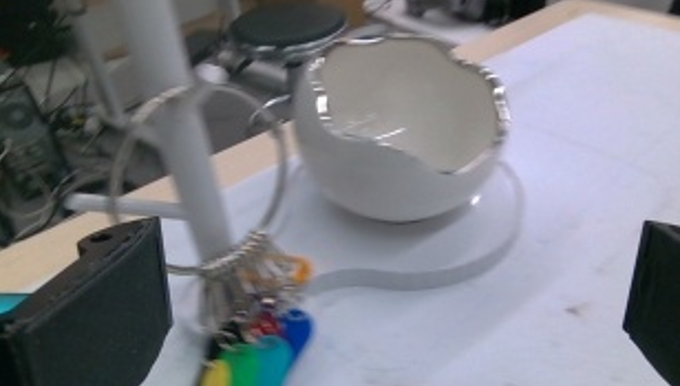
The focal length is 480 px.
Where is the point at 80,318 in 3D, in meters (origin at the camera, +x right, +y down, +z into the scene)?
(-0.036, 0.017, 0.065)

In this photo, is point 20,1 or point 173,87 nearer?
point 173,87

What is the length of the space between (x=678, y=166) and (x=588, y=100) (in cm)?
11.8

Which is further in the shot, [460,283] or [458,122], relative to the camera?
[458,122]

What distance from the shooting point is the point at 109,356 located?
0.072 meters

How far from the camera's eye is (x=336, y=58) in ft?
0.978

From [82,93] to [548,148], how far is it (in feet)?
6.585

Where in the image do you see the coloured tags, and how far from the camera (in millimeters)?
(243,382), 218 millimeters

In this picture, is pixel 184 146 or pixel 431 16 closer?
pixel 184 146

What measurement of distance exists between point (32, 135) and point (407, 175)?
1.489m

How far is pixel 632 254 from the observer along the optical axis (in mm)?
302

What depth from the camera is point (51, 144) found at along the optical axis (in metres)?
1.454

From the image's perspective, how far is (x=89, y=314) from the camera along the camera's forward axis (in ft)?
0.221

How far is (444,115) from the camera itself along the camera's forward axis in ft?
1.109

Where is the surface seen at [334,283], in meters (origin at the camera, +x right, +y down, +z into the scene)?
(-0.003, 0.055, 0.289)

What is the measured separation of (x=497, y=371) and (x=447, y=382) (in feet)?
0.090

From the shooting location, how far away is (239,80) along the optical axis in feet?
6.840

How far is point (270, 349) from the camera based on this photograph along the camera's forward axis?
229 mm
